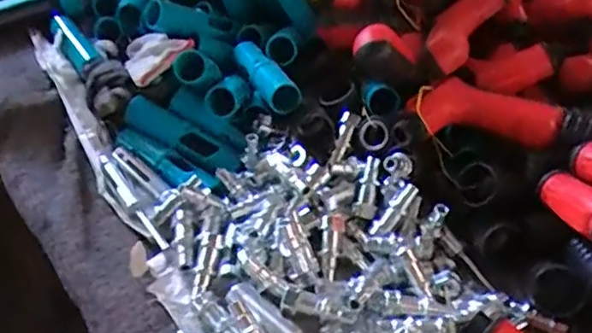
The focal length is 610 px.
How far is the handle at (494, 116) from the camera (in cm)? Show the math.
Endpoints: (407, 102), (562, 120)
Physical span ≈ 13.2 cm
Span in the image = √((562 − 407)² + (120 − 102)²) = 156 px
Depth = focal length × physical span / span in the image = 610 × 13.2 / 156 = 51.6 cm
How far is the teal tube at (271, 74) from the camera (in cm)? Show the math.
Endpoints: (238, 43), (294, 110)
Physical span ≈ 8.3 cm
Span in the image = √((294 − 238)² + (110 − 43)²) = 87 px
Depth = focal length × physical span / span in the image = 610 × 8.3 / 87 = 58.2 cm
